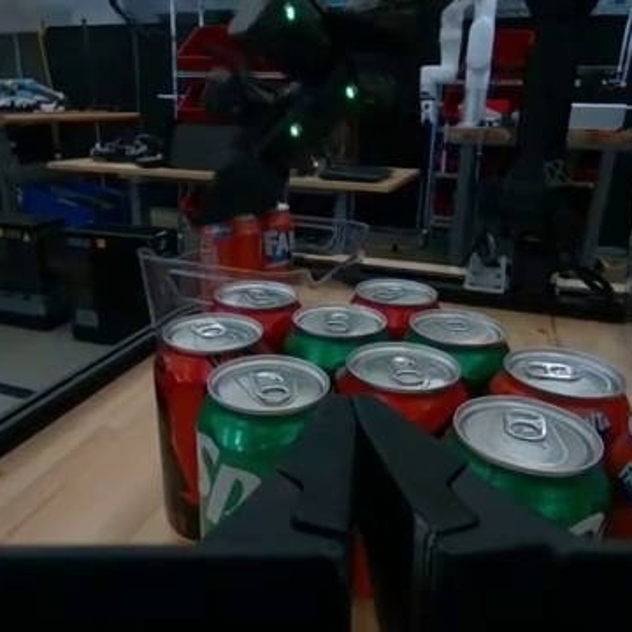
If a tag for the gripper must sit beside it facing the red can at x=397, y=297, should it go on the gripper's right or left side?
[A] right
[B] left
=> A
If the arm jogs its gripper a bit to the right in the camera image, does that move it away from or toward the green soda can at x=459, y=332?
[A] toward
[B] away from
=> A
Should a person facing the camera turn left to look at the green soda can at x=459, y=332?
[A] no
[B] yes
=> B
